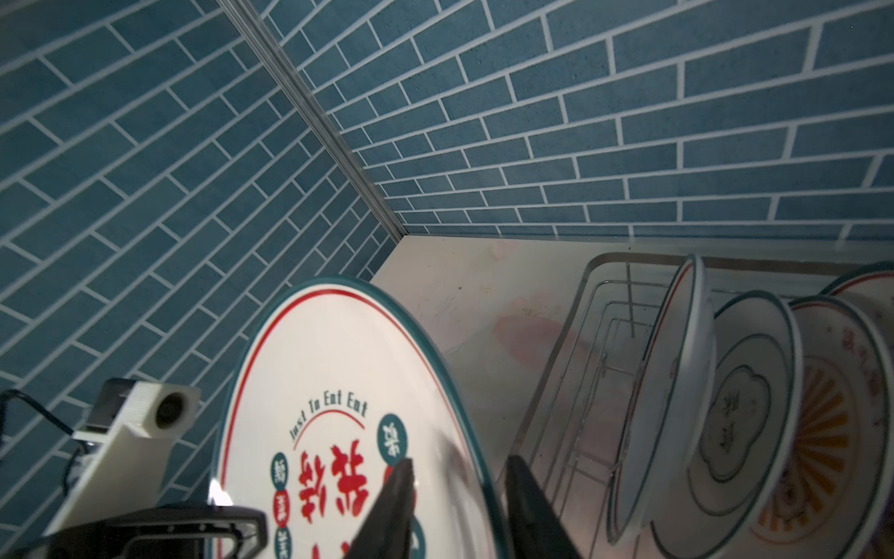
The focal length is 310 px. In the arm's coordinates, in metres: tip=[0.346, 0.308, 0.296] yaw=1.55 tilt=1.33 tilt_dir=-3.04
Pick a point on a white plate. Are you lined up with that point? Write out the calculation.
White plate: at (675, 379)
Going straight down, the gripper lands at: (451, 472)
Offset right in the picture ≈ 0.085 m
Offset up in the picture ≈ 0.051 m
Picture right, in the arm's axes = (cos(yaw), sin(yaw)) = (cos(1.55), sin(1.55)) = (0.021, 1.000)
Picture up, in the arm's axes = (-sin(yaw), cos(yaw)) = (-1.000, 0.021)
Move = offset right × picture right + offset up × picture up = 0.085 × (0.021, 1.000) + 0.051 × (-1.000, 0.021) = (-0.049, 0.086) m
New position = tip + move = (0.346, 0.308) + (-0.049, 0.086) = (0.297, 0.394) m
Length of the move = √((-0.049)² + 0.086²) = 0.099 m
Lined up (within 0.02 m)? 0.099 ≥ 0.02, so no
